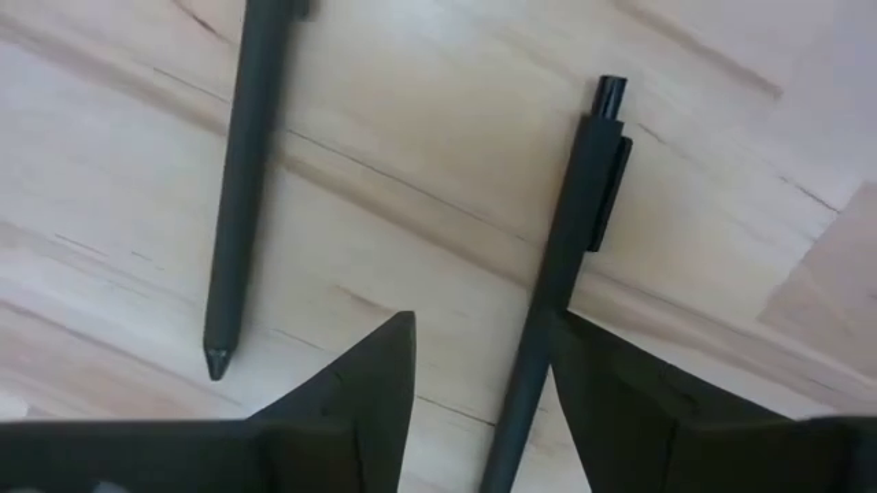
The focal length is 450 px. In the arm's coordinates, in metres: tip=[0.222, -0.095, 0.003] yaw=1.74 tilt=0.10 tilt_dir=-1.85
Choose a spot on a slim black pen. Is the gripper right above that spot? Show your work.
Slim black pen: at (555, 295)
Where the gripper would land: (483, 295)
Gap right in the image: about 0.020 m
Gap up in the image: about 0.002 m
Image right, in the arm's axes = (cos(yaw), sin(yaw)) = (cos(1.74), sin(1.74)) = (-0.168, 0.986)
Image up, in the arm's axes = (-sin(yaw), cos(yaw)) = (-0.986, -0.168)
Move = gap right * image right + gap up * image up = 0.020 * (-0.168, 0.986) + 0.002 * (-0.986, -0.168) = (-0.005, 0.019) m
New position = tip + move = (0.222, -0.095) + (-0.005, 0.019) = (0.217, -0.076) m
Distance to move = sqrt((-0.005)^2 + 0.019^2) = 0.01965 m
Lined up (within 0.02 m)? 0.01965 < 0.02, so yes
